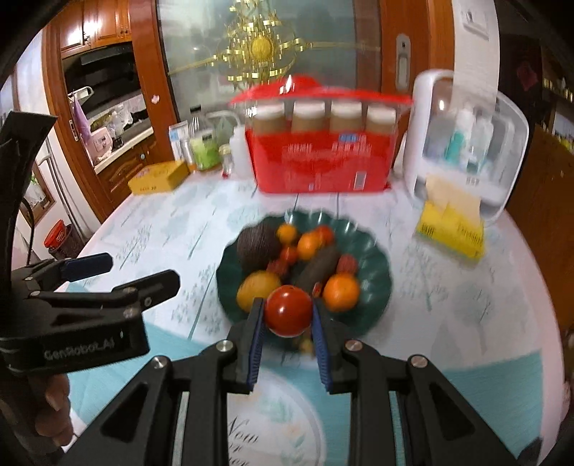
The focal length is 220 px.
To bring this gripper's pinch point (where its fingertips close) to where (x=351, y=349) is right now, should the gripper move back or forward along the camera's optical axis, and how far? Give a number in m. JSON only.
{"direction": "back", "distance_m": 0.053}

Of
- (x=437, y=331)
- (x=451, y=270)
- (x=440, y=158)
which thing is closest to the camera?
(x=437, y=331)

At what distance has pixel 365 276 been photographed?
11.40 inches

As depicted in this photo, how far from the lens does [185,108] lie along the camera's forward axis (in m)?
0.527

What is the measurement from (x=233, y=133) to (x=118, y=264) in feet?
1.355

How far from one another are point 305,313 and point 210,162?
21.50 inches

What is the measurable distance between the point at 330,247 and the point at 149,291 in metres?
0.236

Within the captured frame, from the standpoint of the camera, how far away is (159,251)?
1.214 feet

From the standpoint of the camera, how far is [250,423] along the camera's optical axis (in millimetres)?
180

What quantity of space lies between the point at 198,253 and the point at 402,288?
13.14 inches

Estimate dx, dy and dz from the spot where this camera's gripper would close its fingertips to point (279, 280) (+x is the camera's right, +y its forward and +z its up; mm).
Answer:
(-12, 156, -7)

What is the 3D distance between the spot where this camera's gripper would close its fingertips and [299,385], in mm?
145

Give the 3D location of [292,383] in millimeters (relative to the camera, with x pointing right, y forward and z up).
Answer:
(5, 212, -154)

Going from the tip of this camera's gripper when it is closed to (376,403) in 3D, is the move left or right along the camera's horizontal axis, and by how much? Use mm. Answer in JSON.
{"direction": "right", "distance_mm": 25}

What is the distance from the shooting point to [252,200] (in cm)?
45.3

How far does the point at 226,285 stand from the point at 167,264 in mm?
144

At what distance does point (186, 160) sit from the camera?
56.2 cm

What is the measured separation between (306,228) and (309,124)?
0.180 m

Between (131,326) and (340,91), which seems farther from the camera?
(340,91)

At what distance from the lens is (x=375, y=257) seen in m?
0.299

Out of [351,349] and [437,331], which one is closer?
[351,349]

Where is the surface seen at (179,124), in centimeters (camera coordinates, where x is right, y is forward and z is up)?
(-33.8, 54.4, 38.2)

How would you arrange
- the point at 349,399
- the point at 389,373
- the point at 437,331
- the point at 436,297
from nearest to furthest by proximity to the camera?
the point at 389,373, the point at 349,399, the point at 437,331, the point at 436,297

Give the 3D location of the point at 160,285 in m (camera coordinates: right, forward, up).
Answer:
(-0.074, 0.111, -0.022)

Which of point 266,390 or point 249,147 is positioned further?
point 249,147

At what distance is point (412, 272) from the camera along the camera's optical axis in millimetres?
298

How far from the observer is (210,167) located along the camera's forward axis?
1.792ft
